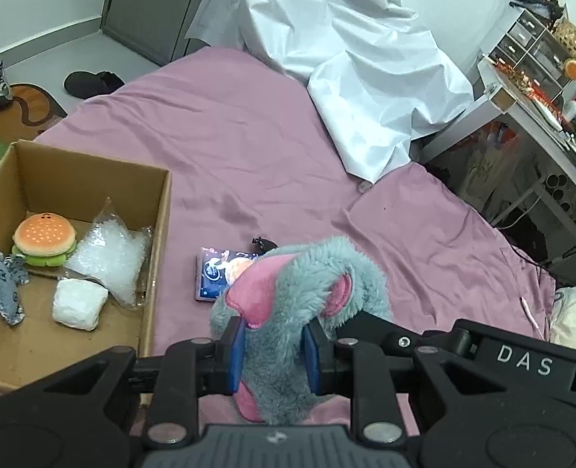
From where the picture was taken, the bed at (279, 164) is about twenty inches away.
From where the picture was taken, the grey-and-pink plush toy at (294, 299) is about five inches away.
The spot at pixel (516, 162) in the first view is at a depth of thirty-four inches.
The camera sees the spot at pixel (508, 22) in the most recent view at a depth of twenty-seven inches.
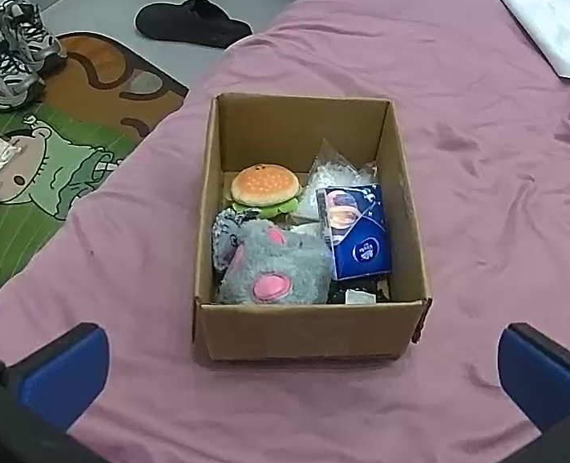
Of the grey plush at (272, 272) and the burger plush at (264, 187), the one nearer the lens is the grey plush.
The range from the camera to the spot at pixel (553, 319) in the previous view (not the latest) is twenty-two inches.
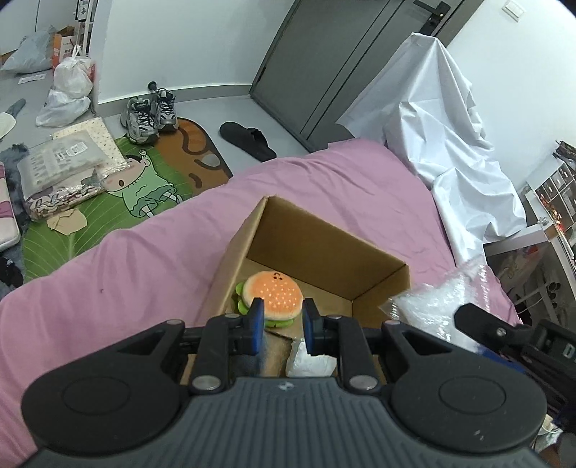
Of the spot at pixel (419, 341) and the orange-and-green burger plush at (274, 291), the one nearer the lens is the spot at pixel (419, 341).
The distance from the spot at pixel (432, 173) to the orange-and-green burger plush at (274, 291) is twenty-three inches.
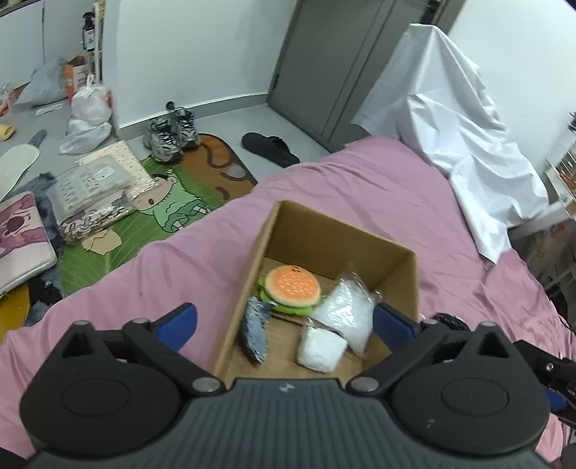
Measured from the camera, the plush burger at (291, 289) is ten inches away.
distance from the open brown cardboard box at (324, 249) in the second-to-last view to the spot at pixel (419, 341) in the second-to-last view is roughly seven inches
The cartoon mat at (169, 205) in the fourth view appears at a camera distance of thirty-four inches.
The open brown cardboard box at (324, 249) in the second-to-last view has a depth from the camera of ten inches.
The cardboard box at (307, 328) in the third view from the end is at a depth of fifteen inches.
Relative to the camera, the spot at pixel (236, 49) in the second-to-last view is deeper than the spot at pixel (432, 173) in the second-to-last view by nineteen inches.
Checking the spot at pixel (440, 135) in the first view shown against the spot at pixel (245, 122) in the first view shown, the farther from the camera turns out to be the spot at pixel (440, 135) in the first view shown.
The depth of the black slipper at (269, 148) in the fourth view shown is forty-five inches.
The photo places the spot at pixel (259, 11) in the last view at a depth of thirty-eight inches.
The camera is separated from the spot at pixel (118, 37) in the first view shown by fifty-one inches.
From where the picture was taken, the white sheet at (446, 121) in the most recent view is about twenty-four inches away.
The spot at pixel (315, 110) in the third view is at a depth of forty-eight inches.
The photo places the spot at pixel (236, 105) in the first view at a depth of twenty-one inches.
